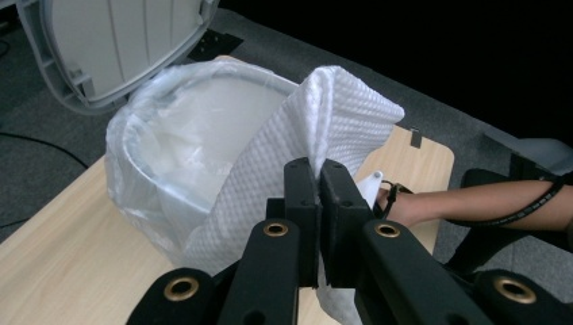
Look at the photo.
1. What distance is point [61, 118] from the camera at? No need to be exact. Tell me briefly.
Estimated at 1.45m.
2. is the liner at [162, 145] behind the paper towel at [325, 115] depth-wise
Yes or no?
Yes.
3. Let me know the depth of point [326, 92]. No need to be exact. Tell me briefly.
Roughly 0.12m from the viewpoint.
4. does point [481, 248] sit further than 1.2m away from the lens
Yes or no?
No.
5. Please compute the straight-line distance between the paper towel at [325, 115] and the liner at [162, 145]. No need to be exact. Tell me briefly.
Straight line: 0.27m.
